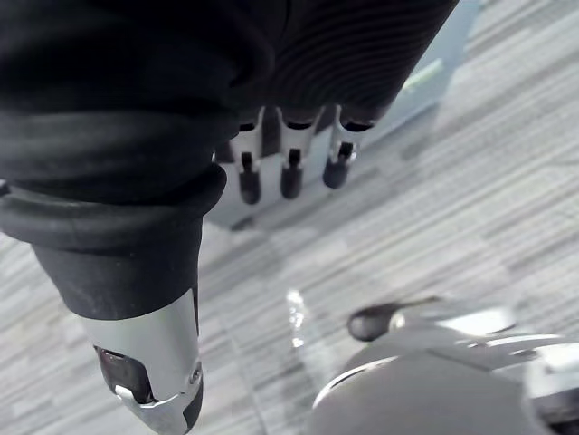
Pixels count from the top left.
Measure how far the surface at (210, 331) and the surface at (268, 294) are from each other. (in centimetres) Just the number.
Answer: 16.9
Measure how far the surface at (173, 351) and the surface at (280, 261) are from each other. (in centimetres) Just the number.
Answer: 54.8
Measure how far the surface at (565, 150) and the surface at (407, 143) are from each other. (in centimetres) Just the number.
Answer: 27.5
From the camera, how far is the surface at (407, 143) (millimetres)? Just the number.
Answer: 562
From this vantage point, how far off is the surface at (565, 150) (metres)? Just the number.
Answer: 0.492
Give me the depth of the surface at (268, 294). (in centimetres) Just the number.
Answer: 62.1
